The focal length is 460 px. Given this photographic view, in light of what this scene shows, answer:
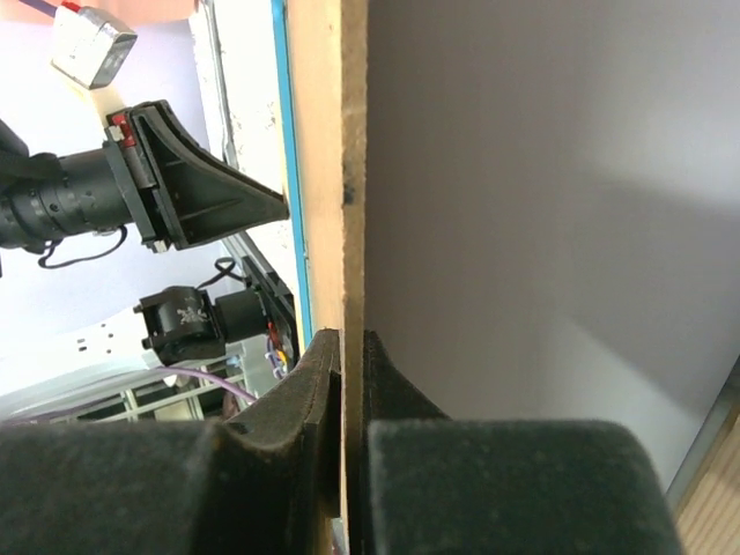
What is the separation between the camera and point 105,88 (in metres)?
0.302

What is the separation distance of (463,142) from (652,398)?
121 millimetres

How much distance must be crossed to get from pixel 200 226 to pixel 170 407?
2.569 metres

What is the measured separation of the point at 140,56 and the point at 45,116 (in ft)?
0.507

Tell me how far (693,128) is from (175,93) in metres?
0.733

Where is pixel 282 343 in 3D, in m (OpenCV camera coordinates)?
(-0.113, 0.080, 0.570)

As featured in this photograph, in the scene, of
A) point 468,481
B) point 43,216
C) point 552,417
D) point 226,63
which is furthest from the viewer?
point 226,63

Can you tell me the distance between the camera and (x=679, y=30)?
0.113 metres

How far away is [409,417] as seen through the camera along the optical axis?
0.077 metres

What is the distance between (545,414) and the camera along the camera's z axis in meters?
0.193

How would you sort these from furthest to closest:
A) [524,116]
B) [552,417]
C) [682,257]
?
1. [552,417]
2. [524,116]
3. [682,257]

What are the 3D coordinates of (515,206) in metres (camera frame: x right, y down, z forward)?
(0.056, -0.029, 0.177)

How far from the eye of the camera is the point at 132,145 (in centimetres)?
30.4

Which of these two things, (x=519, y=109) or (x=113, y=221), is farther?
(x=113, y=221)

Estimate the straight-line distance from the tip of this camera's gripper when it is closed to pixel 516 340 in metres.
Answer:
0.083

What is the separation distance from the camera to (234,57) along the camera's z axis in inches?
18.12

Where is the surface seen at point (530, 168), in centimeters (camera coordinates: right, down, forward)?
(5.8, -4.1, 16.6)

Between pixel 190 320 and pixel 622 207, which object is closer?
pixel 622 207

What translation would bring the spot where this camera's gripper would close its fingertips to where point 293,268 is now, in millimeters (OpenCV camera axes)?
(-76, -31, 317)

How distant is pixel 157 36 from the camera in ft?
2.110

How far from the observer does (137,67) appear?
25.53 inches

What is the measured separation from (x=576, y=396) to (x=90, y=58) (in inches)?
12.99

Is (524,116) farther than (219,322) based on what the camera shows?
No

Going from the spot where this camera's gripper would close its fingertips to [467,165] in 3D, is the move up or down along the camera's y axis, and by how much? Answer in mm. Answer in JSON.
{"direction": "up", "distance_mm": 69}

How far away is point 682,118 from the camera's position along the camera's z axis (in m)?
0.117

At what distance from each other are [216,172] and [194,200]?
2.7 centimetres

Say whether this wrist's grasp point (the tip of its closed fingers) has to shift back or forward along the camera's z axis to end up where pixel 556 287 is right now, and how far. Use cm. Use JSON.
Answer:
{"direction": "forward", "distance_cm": 2.0}
